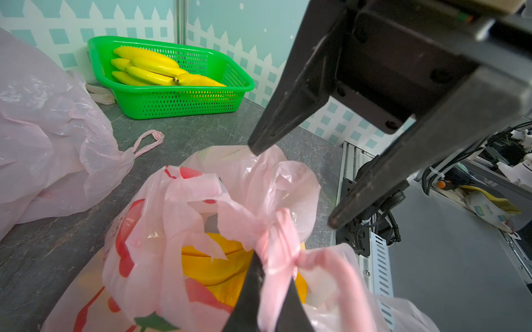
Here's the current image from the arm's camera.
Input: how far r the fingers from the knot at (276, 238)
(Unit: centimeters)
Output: About 1.6cm
